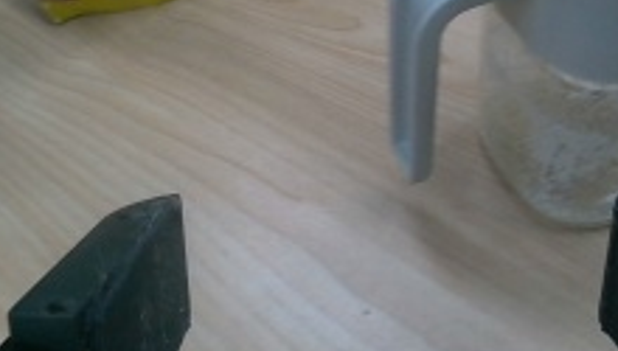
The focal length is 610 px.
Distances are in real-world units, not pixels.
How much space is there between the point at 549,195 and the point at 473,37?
101 millimetres

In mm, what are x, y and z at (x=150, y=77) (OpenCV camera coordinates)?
(-75, -47, 299)

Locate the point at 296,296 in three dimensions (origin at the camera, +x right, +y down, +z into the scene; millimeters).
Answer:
(-4, 41, 207)

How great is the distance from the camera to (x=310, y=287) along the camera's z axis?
20.8 centimetres

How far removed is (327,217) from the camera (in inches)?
8.89

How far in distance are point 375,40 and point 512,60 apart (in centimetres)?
11.5

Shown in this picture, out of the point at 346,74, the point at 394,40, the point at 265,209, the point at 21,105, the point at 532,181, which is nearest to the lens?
the point at 394,40

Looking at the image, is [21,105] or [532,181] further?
[21,105]

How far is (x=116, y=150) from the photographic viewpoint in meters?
0.27

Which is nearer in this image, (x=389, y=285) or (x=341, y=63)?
(x=389, y=285)

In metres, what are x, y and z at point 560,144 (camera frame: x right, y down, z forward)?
(0.076, -0.009, 0.181)

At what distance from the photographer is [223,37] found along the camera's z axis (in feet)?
1.01

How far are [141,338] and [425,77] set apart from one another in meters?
0.12

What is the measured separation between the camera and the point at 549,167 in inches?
7.51

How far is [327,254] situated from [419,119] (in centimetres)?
6.3

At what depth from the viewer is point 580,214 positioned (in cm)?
19.9

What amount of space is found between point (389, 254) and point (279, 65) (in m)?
0.12

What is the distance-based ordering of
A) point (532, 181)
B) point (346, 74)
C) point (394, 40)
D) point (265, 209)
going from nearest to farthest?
point (394, 40), point (532, 181), point (265, 209), point (346, 74)

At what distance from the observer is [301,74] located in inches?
11.02

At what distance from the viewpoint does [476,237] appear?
208mm

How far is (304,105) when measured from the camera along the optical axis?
0.873 feet

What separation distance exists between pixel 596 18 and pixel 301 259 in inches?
4.81

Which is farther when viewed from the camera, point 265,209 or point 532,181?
point 265,209
